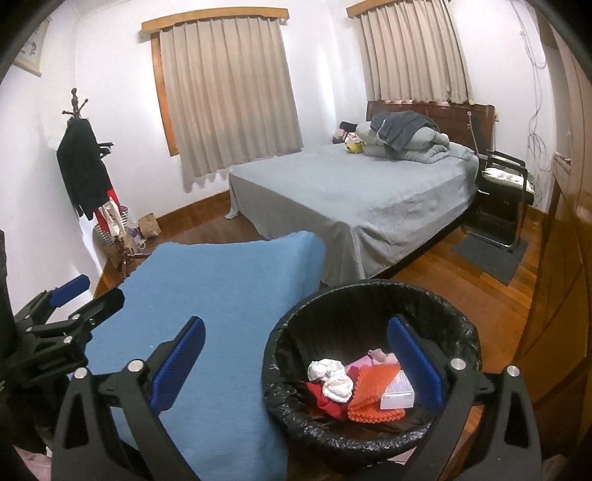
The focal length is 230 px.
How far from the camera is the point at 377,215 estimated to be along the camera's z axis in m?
0.899

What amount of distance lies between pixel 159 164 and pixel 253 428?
2.690 metres

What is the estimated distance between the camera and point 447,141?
1485 millimetres

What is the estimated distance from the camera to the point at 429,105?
1860 mm

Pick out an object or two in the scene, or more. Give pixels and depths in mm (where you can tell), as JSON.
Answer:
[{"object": "dark mat", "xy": [488, 255], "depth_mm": 1121}, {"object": "coat stand", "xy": [89, 167]}, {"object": "blue cloth", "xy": [222, 296], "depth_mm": 494}, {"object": "small white box", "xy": [398, 392], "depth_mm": 277}, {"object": "black bag", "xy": [370, 296], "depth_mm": 436}, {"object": "black chair", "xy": [503, 185]}]

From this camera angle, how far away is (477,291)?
3.072 feet

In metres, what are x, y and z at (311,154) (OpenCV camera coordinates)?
(0.150, -0.975, 2.137)

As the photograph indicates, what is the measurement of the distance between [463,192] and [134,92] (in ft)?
10.818

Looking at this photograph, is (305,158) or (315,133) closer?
(305,158)

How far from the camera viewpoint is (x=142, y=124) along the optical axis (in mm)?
1774

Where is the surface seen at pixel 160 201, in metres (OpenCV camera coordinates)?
(-1.610, -0.595, 2.285)

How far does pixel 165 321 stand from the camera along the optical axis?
1.454 feet

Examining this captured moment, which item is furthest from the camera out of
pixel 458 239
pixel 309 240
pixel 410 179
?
pixel 458 239

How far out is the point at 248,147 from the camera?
8.222ft

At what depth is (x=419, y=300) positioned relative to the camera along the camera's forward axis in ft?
1.264

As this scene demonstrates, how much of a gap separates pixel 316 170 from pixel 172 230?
70.63 inches

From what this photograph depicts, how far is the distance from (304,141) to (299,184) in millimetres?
2030

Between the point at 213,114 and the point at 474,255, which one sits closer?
the point at 474,255
